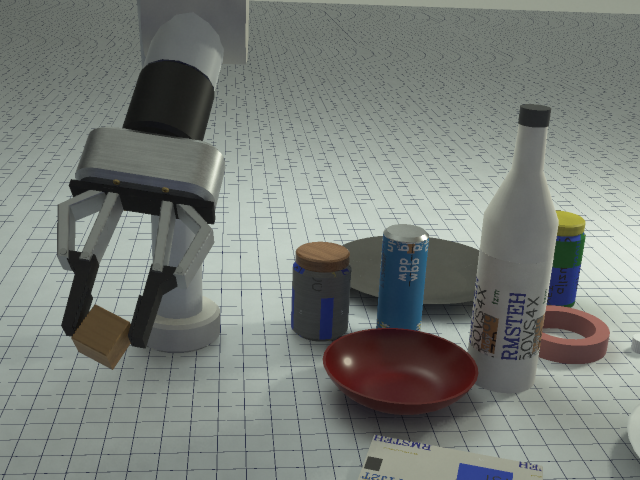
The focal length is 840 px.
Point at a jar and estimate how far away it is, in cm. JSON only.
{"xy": [320, 291], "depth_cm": 96.6}
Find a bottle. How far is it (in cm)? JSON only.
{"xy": [515, 265], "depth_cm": 85.1}
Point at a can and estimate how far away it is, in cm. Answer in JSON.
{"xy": [402, 277], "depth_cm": 96.5}
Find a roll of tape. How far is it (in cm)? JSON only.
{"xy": [573, 347], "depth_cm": 96.2}
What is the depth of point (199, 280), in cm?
96.0
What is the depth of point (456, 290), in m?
1.14
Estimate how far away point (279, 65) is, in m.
2.87
